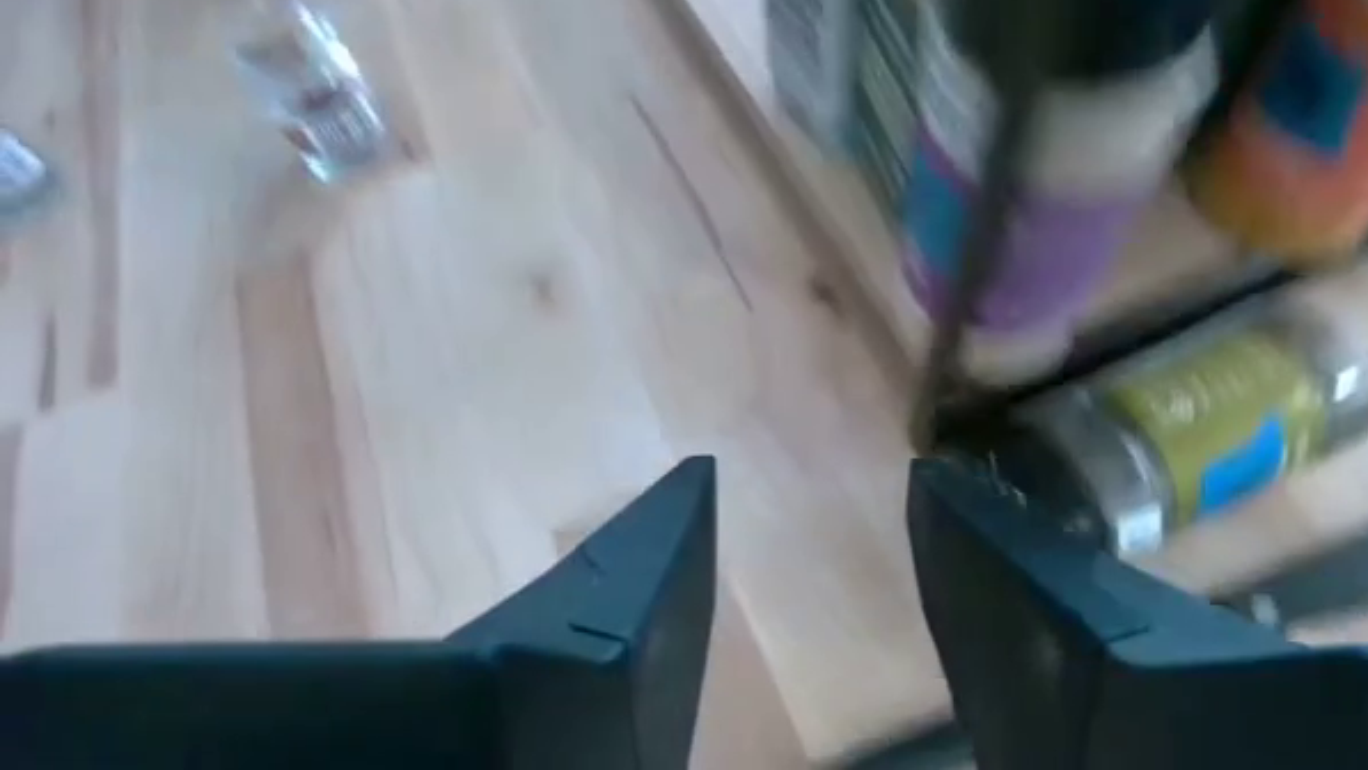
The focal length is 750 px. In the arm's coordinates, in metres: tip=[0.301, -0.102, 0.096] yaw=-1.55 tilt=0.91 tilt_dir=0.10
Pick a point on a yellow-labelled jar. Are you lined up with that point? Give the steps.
Yellow-labelled jar: pixel (1215, 436)
Going straight down, the gripper lands at: (826, 638)
Gap right in the image ≈ 0.098 m
Gap up in the image ≈ 0.038 m
Image right, in the arm's axes = (cos(yaw), sin(yaw)) = (cos(-1.55), sin(-1.55)) = (0.021, -1.000)
Image up, in the arm's axes = (-sin(yaw), cos(yaw)) = (1.000, 0.021)
Move = gap right × image right + gap up × image up = 0.098 × (0.021, -1.000) + 0.038 × (1.000, 0.021) = (0.040, -0.097) m
Target = tip + move = (0.301, -0.102) + (0.040, -0.097) = (0.341, -0.199) m
Length of the move = √(0.040² + (-0.097)²) = 0.105 m
Lined up (within 0.02 m)? 0.105 ≥ 0.02, so no
